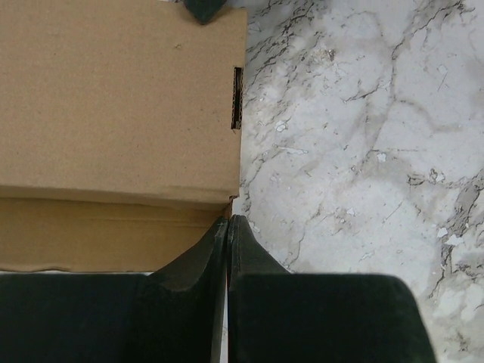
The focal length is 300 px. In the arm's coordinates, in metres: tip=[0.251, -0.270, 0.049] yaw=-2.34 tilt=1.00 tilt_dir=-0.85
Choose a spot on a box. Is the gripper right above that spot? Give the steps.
Box: pixel (122, 91)
Spot straight below the gripper: (225, 222)
Offset right in the image: about -0.049 m
Offset up in the image: about 0.057 m
Image right, in the arm's axes = (cos(yaw), sin(yaw)) = (cos(-2.34), sin(-2.34)) = (-0.696, -0.718)
Image up, in the arm's axes = (-sin(yaw), cos(yaw)) = (0.718, -0.696)
Move = offset right * image right + offset up * image up = -0.049 * (-0.696, -0.718) + 0.057 * (0.718, -0.696) = (0.075, -0.004) m
New position = tip + move = (0.251, -0.270) + (0.075, -0.004) = (0.326, -0.274) m
Distance to move = sqrt(0.075^2 + (-0.004)^2) = 0.075 m
Lined up (within 0.02 m)? 0.075 >= 0.02, so no
